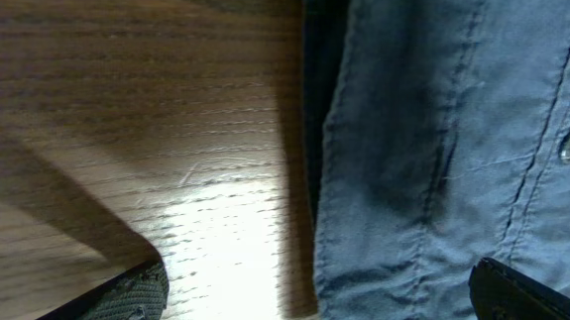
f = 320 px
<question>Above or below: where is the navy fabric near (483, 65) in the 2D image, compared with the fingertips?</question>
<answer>Above.</answer>
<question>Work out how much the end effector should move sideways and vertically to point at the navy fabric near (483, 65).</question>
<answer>Right by 2.2 inches; up by 2.1 inches.</answer>
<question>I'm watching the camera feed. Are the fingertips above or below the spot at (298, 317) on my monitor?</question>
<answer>Above.</answer>
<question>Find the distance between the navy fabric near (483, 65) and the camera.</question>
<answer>4.2 inches.</answer>
